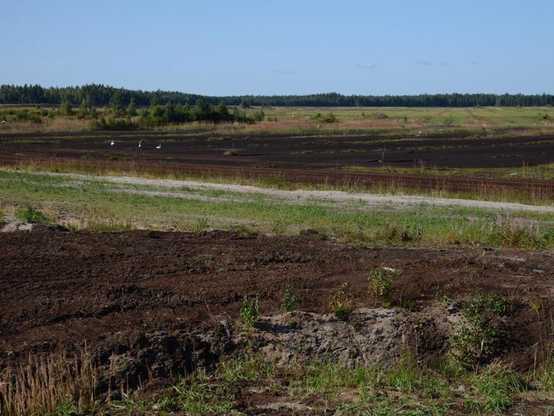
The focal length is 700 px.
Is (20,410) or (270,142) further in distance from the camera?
(270,142)

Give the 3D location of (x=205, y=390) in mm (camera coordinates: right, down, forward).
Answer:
(-770, 1963, 7523)

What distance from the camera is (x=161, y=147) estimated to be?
69375 millimetres

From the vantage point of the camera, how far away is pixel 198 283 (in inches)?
425

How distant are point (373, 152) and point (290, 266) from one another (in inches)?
2013

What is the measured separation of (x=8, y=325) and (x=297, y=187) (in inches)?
940

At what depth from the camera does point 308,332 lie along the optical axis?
8.71 meters

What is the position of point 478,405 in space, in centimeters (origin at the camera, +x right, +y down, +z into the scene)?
(204, 201, 708)

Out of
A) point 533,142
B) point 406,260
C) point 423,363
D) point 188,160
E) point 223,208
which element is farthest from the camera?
point 533,142

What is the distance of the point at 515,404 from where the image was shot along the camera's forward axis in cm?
721

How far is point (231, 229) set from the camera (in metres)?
17.7

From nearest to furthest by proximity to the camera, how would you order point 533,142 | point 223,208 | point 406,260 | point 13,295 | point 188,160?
point 13,295 → point 406,260 → point 223,208 → point 188,160 → point 533,142

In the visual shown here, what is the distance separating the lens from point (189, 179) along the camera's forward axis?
3566 cm

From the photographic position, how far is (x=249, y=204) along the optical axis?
24.0 meters

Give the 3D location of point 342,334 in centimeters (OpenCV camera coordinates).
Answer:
(82, 158, 873)

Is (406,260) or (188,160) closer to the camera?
(406,260)

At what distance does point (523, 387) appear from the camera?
7.84 metres

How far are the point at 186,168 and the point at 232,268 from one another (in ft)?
103

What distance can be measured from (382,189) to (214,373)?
22722 mm

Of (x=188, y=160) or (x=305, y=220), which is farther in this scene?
(x=188, y=160)

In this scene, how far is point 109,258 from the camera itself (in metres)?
12.5

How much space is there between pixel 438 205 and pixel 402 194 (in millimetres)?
3755

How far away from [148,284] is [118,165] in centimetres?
3392
